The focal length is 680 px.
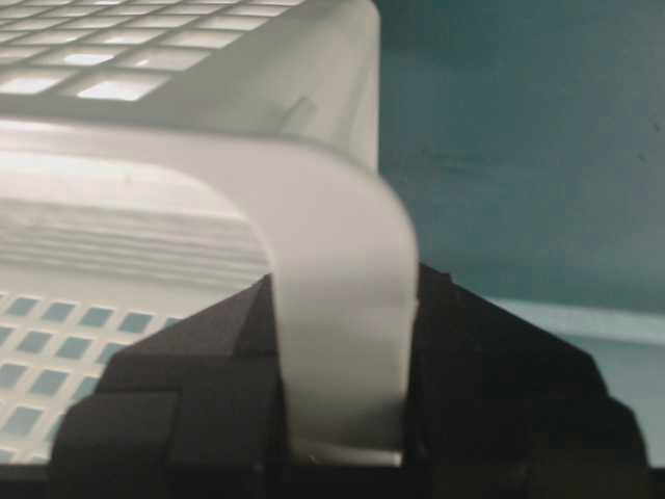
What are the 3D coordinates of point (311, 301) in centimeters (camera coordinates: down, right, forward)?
(0.6, -0.2, 9.1)

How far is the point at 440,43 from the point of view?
19.3 centimetres

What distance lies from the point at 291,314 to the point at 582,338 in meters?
0.183

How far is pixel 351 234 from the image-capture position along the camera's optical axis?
3.36 inches

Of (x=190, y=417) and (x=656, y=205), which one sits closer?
(x=190, y=417)

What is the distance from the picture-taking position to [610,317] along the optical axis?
0.236 metres

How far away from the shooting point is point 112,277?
259 millimetres

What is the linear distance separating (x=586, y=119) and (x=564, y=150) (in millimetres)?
11

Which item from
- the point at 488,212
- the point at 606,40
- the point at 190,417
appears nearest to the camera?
the point at 190,417

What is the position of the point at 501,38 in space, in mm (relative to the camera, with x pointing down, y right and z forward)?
(-61, 48, 188)

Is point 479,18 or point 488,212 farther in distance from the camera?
point 488,212

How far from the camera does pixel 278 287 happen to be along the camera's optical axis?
0.295 ft

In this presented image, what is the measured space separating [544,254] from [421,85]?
72 mm

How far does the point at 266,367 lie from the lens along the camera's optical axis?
96 millimetres

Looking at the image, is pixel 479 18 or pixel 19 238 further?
pixel 19 238

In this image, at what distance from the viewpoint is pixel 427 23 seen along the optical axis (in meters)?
0.190

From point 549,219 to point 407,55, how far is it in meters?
0.071

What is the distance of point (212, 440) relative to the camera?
8.3 centimetres

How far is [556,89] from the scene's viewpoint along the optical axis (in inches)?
7.59

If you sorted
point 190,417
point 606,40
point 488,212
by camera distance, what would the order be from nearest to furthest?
1. point 190,417
2. point 606,40
3. point 488,212

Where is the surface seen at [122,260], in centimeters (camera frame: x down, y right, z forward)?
(0.1, -7.8, 25.7)
